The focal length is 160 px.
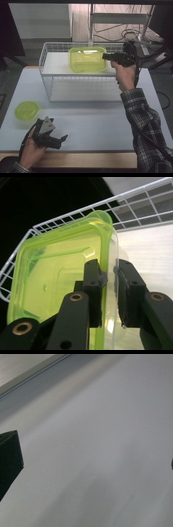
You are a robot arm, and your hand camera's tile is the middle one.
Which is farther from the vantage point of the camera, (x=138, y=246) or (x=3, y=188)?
(x=3, y=188)

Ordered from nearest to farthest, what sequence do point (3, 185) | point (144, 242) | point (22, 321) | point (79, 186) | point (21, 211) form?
point (22, 321) → point (144, 242) → point (3, 185) → point (21, 211) → point (79, 186)

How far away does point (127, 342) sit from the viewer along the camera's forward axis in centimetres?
11.4

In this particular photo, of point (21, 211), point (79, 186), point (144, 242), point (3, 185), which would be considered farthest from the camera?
point (79, 186)

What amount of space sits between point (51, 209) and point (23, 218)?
24.2cm

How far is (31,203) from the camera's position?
118.3 cm

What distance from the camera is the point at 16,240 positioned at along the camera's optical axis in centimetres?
114.9

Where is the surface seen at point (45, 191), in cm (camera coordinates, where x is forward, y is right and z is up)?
(122.2, -31.9, 55.5)

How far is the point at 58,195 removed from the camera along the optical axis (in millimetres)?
1301

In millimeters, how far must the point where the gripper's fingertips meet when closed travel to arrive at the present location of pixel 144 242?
93

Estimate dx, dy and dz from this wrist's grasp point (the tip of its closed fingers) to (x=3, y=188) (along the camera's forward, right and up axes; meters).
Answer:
(0.929, -0.557, 0.494)

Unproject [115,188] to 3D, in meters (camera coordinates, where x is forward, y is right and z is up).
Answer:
(1.724, 0.326, 0.839)

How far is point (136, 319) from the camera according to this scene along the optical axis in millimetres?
77

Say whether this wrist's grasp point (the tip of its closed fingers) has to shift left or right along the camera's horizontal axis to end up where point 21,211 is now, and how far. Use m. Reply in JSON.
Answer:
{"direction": "left", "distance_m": 0.481}

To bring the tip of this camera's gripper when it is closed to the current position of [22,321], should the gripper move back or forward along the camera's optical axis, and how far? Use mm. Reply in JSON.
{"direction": "back", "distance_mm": 51}

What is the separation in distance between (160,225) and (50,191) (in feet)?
4.11

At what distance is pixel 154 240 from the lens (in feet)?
0.56

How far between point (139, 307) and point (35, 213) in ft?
4.21

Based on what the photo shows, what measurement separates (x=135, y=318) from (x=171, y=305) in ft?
0.07

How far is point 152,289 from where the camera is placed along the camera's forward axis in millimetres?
142

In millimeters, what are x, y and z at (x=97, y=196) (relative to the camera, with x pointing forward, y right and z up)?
(1589, 108, 679)

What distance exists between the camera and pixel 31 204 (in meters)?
1.19

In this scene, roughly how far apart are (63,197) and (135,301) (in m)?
1.40

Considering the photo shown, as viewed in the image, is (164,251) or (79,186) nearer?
(164,251)

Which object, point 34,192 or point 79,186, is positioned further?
point 79,186

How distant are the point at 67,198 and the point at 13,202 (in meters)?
0.45

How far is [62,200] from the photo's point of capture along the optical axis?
52.46 inches
